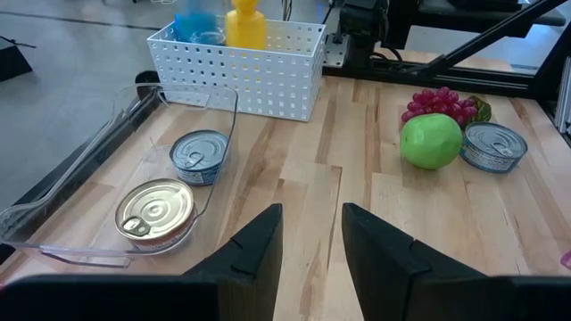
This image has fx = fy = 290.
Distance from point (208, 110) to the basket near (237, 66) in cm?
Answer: approx. 11.3 cm
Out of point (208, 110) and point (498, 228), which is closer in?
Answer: point (498, 228)
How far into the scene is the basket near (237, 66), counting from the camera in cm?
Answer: approx. 47.1 cm
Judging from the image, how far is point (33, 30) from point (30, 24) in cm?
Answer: approx. 21.7 cm
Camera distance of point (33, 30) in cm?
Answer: approx. 307.7 cm
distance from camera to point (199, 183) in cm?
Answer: approx. 40.0 cm
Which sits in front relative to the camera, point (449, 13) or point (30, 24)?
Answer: point (449, 13)
